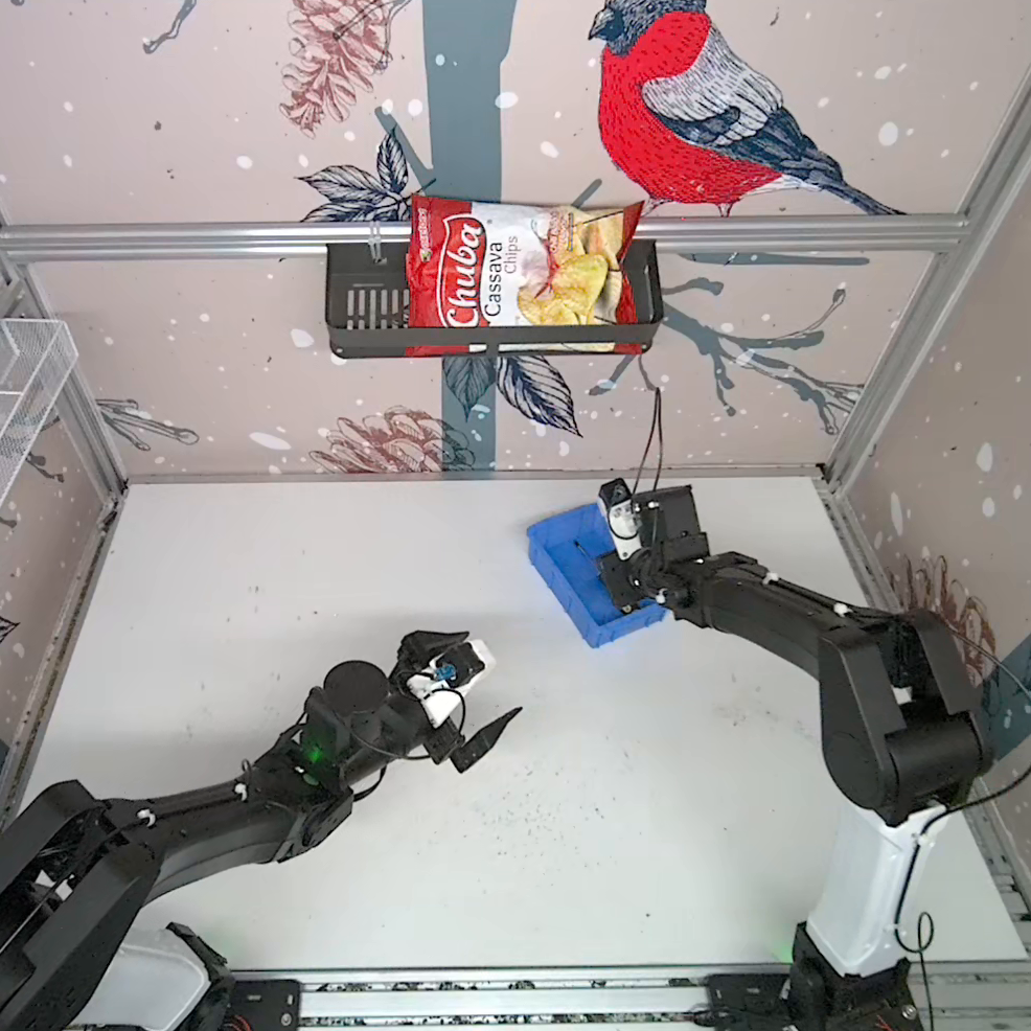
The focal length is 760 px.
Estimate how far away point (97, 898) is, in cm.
43.6
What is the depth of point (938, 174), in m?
0.91
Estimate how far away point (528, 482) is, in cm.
127.6
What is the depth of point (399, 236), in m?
0.92
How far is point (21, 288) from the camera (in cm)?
97.2
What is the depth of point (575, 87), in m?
0.85
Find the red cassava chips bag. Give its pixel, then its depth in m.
(470, 262), 0.892 m
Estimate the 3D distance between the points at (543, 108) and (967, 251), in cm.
56.3
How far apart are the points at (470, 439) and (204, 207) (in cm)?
51.4
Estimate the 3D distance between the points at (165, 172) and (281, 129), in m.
0.15
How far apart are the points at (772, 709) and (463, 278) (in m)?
0.66
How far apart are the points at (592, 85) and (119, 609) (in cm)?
90.3
